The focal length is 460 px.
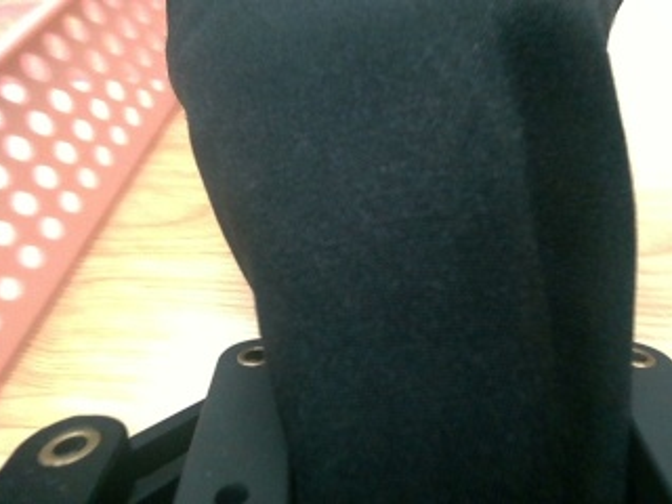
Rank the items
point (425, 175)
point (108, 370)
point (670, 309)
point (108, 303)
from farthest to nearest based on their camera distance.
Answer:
point (108, 303), point (108, 370), point (670, 309), point (425, 175)

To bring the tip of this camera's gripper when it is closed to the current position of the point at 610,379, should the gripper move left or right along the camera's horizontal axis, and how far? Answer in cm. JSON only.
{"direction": "right", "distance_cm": 1.8}

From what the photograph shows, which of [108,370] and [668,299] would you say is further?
[108,370]

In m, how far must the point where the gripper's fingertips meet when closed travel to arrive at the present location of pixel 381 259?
0.06

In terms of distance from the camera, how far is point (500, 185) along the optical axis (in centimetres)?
5.5

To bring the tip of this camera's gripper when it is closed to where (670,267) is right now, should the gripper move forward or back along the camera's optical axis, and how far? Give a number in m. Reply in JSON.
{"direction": "forward", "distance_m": 0.042}

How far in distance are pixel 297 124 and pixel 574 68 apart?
36mm

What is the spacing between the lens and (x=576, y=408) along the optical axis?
5.8 cm

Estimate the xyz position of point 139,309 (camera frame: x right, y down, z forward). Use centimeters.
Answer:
(-8.1, 2.4, 19.7)

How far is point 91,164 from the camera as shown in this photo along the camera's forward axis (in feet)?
0.73

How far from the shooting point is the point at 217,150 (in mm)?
64

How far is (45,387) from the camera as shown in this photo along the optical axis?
0.18 metres

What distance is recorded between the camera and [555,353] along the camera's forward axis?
0.06 metres

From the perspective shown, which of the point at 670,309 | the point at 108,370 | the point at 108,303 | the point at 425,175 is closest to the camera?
the point at 425,175

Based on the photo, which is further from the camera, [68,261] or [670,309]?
[68,261]

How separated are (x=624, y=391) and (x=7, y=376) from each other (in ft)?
0.71

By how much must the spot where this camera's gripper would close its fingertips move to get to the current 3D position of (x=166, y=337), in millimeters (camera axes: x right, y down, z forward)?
(-86, 25, 75)

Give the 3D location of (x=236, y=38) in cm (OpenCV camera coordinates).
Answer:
(-1.3, -2.9, 6.2)

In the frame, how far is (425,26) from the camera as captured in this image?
2.18 inches

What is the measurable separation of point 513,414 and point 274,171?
0.145 ft

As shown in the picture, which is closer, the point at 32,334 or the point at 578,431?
the point at 578,431

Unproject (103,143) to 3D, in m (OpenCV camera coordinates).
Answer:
(-0.110, -0.052, 0.228)

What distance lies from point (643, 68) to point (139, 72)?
0.26m

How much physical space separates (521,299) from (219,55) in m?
0.05

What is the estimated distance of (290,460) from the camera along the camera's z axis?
6.2 centimetres

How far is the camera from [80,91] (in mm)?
212

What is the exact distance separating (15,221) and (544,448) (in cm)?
20.4
